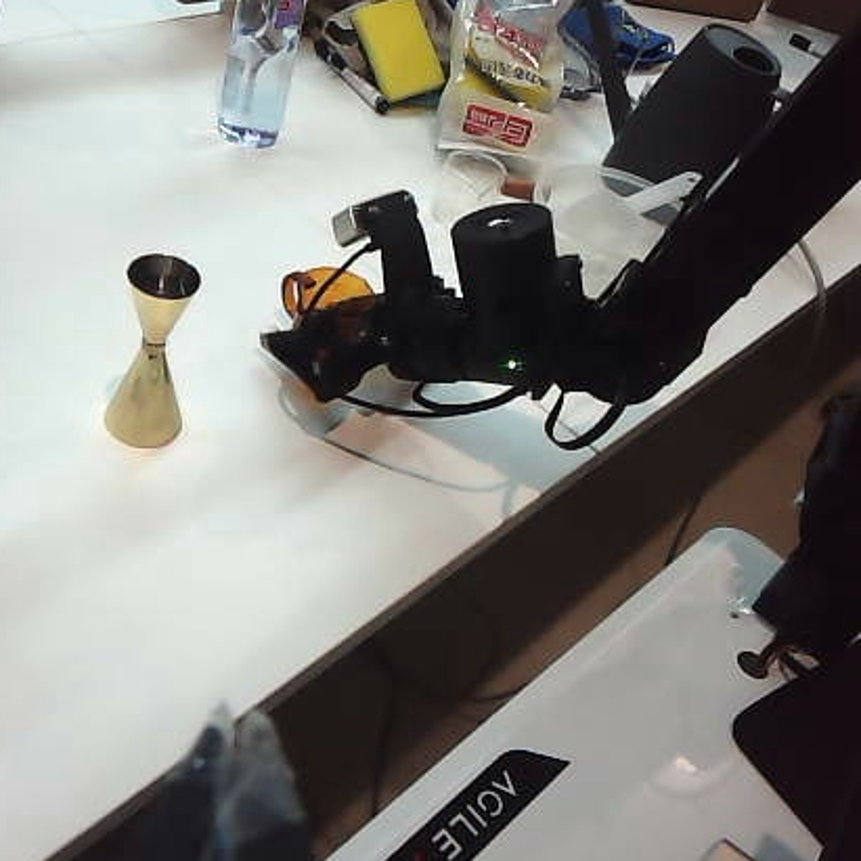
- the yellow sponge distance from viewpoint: 1.034m.
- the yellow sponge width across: 0.070m.
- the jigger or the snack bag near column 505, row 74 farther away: The snack bag.
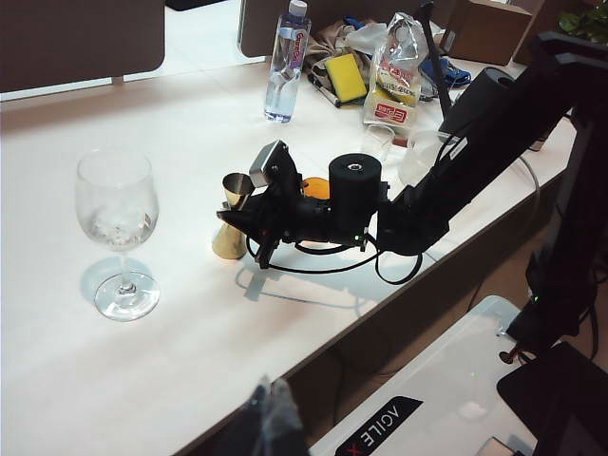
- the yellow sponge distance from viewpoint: 1.033m.
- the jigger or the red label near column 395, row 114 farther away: The red label.
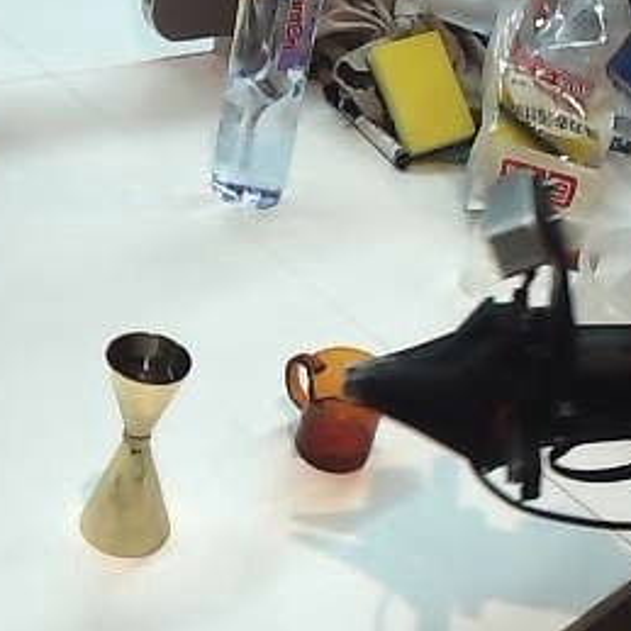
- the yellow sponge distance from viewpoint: 1.034m.
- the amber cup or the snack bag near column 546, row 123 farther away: The snack bag.
